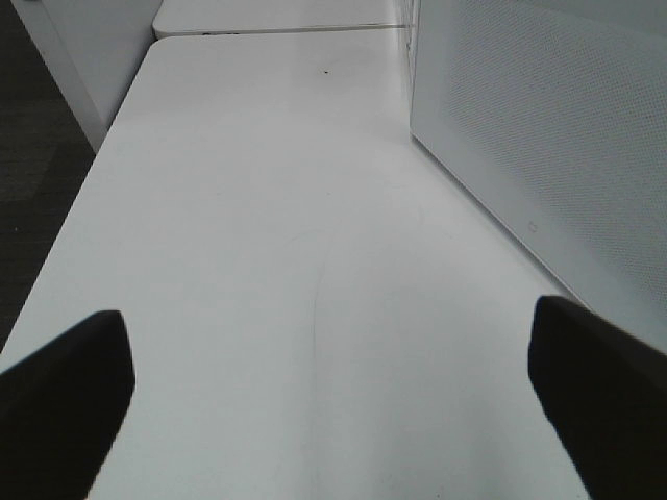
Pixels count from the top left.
Of pixel (410, 243) and pixel (281, 171), the shallower in depth is pixel (410, 243).
Behind pixel (416, 471), at a greater camera distance, sits pixel (273, 18), by 0.403 meters.
From the lens, pixel (450, 139) is about 0.472 meters away.
